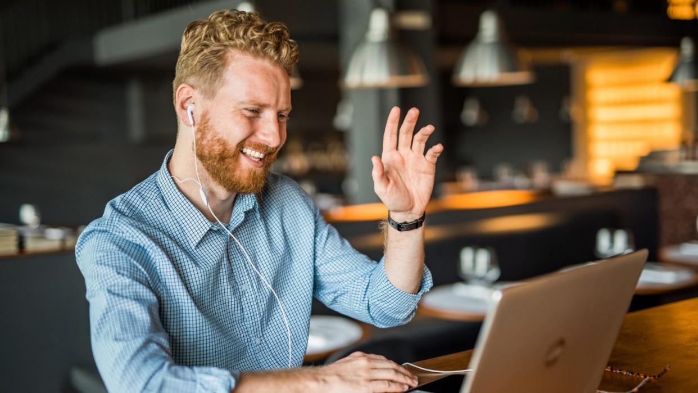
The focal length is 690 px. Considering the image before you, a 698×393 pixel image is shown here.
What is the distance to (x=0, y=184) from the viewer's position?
25.6 feet

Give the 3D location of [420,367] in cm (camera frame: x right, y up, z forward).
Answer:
(14, -34, 139)

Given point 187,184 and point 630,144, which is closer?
point 187,184

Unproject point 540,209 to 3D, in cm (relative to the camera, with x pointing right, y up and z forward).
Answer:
(132, -9, 476)

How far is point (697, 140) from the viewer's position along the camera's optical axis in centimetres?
658

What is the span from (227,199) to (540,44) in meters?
7.98

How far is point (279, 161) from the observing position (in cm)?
1046

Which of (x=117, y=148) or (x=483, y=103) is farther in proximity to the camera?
(x=483, y=103)

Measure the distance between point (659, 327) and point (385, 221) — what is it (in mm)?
707

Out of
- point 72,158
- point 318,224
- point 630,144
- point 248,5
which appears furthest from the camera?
point 630,144

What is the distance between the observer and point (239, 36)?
151 cm

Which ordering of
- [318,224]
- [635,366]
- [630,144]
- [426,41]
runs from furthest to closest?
[630,144] > [426,41] > [318,224] > [635,366]

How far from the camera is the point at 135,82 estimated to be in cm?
948

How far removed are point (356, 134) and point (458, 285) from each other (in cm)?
243

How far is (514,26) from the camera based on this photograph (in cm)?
754

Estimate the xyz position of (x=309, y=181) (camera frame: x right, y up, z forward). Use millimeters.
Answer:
(-560, 218, 9898)

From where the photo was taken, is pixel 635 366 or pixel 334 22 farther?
pixel 334 22

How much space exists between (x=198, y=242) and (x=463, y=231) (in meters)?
3.08

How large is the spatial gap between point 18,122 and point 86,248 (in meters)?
8.04

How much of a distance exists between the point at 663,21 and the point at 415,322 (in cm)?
670

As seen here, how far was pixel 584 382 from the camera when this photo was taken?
1131 mm

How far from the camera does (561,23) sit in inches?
309

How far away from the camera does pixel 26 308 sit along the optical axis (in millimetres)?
2691
